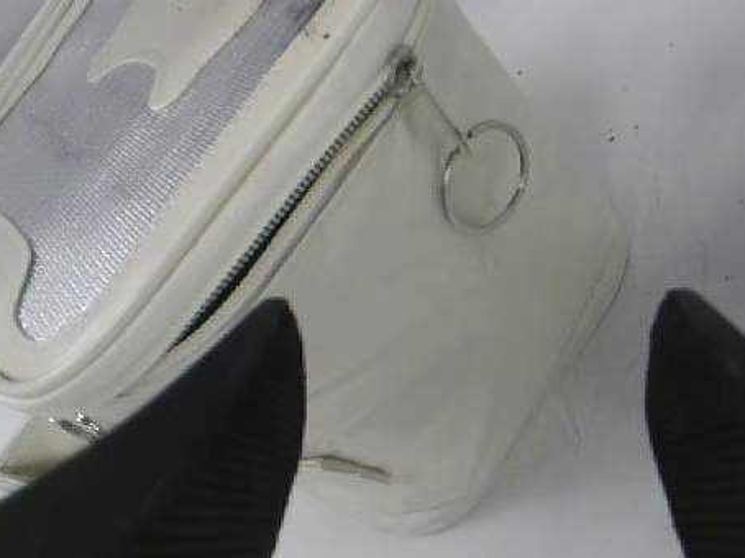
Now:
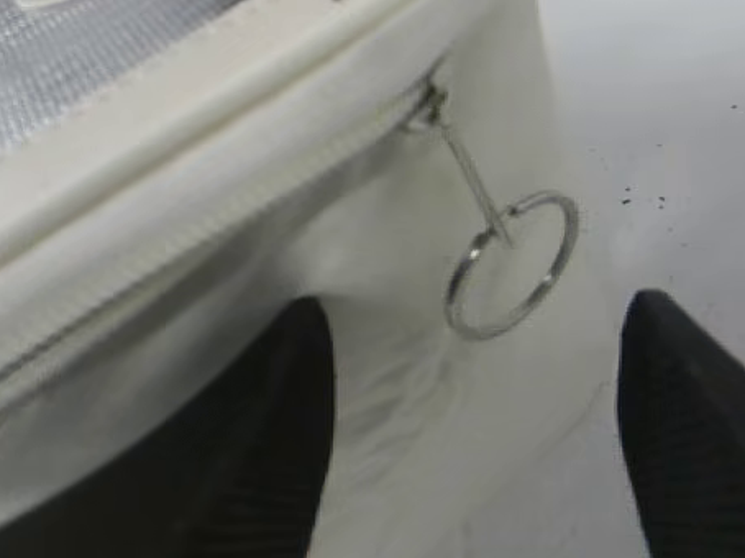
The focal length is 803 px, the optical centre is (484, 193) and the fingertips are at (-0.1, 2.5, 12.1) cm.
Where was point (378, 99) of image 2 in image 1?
[362, 80]
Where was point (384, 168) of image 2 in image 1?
[385, 121]
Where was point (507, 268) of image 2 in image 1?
[497, 183]
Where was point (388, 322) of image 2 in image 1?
[419, 232]
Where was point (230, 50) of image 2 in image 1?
[280, 84]
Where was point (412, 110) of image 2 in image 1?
[392, 81]
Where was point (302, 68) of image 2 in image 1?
[319, 77]
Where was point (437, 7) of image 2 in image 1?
[380, 19]
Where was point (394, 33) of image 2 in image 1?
[361, 41]
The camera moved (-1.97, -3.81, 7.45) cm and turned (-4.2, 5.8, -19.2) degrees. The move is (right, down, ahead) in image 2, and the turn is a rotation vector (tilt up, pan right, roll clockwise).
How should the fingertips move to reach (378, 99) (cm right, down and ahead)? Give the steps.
In image 1: (362, 80)
Lens distortion: small
Without the rotation = (362, 80) rotated by (4.2, -5.8, 19.2) degrees = (332, -31)
Disparity in y = -31 - 99 = -130 px
Pixels from centre = -31 - 193 = -224 px
Depth = (focal length × move down - pixels from centre × move ahead) / disparity = (803 × (-3.81) - (-224) × 7.45) / (-130) = (-3059.43 - (-1668.8)) / (-130) = -1390.63 / (-130) = 10.7 cm
Right of the camera = (x - centre x) × depth / focal length = (378 - 484) × 10.7 / 803 = -1.4 cm
Down from the camera = (y - centre y) × depth / focal length = (99 - 193) × 10.7 / 803 = -1.3 cm
From the fingertips = (right, down, depth) - fingertips = (-1.4, -1.3, 10.7) - (-0.1, 2.5, 12.1) = (-1.3, -3.8, -1.4) cm
Would closing now pinch that exact spot? no
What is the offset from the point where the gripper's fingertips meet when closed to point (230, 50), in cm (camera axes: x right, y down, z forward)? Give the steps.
In image 1: (280, 84)
Lens distortion: small
Without the rotation = (280, 84) rotated by (4.2, -5.8, 19.2) degrees = (248, -58)
Disparity in y = -58 - 50 = -108 px
Pixels from centre = -58 - 193 = -251 px
Depth = (focal length × move down - pixels from centre × move ahead) / disparity = (803 × (-3.81) - (-251) × 7.45) / (-108) = (-3059.43 - (-1869.95)) / (-108) = -1189.48 / (-108) = 11.0 cm
Right of the camera = (x - centre x) × depth / focal length = (230 - 484) × 11.0 / 803 = -3.5 cm
Down from the camera = (y - centre y) × depth / focal length = (50 - 193) × 11.0 / 803 = -2.0 cm
From the fingertips = (right, down, depth) - fingertips = (-3.5, -2.0, 11.0) - (-0.1, 2.5, 12.1) = (-3.4, -4.5, -1.1) cm
Would closing now pinch that exact spot? no
